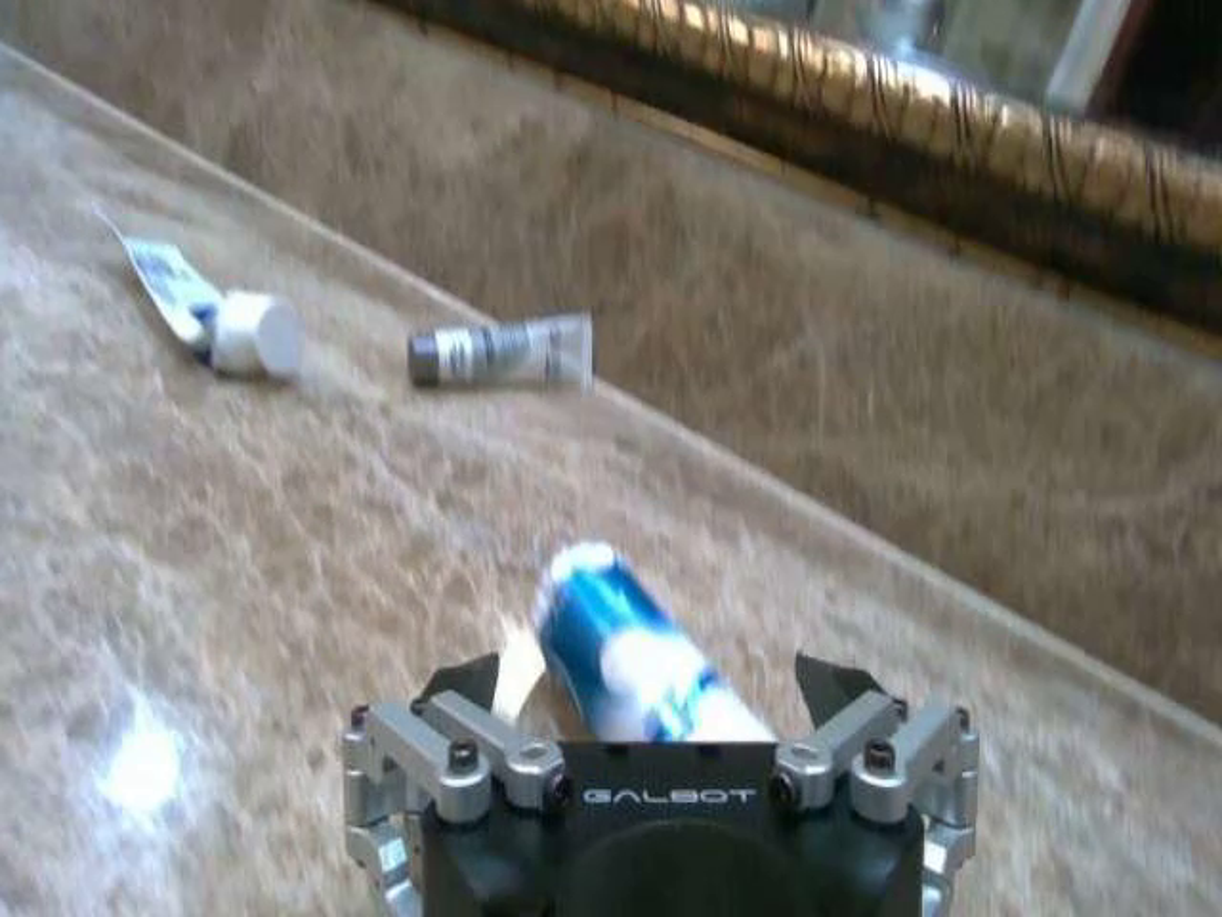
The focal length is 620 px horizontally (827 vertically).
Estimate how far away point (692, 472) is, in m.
0.36
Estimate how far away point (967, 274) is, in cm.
30.4
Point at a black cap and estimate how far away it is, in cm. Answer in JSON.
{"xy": [422, 348], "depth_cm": 34.9}
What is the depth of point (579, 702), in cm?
20.5
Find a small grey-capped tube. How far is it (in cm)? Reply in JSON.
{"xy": [545, 352], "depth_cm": 38.4}
